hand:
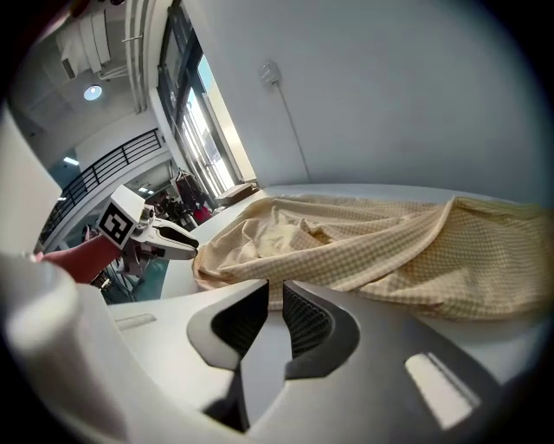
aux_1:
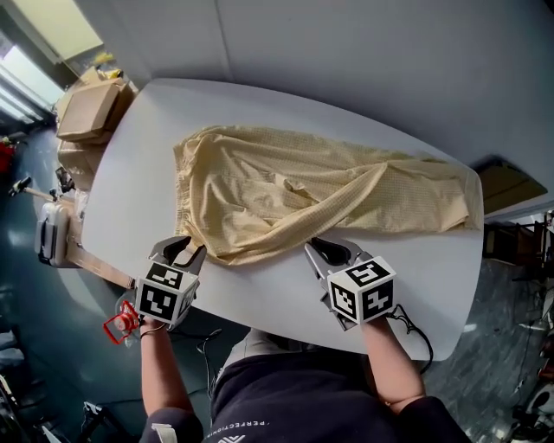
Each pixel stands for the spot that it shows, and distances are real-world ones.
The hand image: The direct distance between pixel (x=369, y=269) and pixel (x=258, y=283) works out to 0.124 m.
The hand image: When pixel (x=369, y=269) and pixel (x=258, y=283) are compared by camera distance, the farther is pixel (x=369, y=269).
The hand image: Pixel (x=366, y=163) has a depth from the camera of 0.370 m.
